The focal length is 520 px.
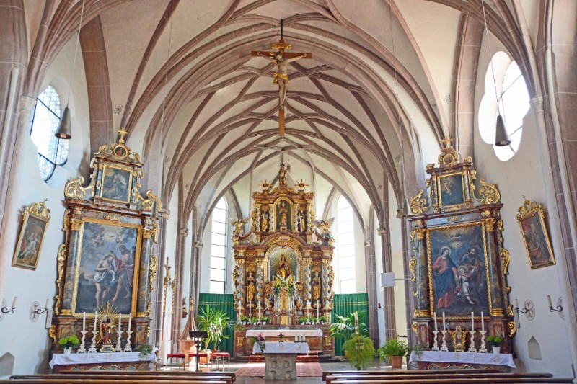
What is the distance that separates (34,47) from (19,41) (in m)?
0.30

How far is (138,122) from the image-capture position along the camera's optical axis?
52.2 feet

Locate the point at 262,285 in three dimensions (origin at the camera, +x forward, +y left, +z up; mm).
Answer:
(25766, 1299, -4625)

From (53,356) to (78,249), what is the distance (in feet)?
8.90

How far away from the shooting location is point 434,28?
14680 millimetres

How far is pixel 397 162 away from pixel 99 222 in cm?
1097

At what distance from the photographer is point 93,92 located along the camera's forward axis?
1514cm

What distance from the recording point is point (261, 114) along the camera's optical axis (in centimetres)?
2320

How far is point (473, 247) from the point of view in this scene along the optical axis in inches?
567

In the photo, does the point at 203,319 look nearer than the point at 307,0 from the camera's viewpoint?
No

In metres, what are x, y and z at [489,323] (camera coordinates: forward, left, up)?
(13.59, -5.23, -3.44)

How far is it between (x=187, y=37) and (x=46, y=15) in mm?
5123

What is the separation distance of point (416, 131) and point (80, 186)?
32.5 ft

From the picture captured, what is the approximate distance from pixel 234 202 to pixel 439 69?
57.0 feet

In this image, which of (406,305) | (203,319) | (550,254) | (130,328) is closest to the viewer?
(550,254)

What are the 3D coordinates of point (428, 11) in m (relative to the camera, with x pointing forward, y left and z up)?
(14.23, -3.82, 4.93)

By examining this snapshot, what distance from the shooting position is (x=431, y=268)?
594 inches

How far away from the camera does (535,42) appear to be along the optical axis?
36.4ft

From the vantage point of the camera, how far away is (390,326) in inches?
875

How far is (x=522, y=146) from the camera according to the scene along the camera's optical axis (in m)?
12.5

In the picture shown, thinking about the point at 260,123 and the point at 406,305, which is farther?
the point at 260,123

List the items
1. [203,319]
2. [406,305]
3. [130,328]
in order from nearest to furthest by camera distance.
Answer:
1. [130,328]
2. [406,305]
3. [203,319]

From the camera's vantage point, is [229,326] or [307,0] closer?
[307,0]
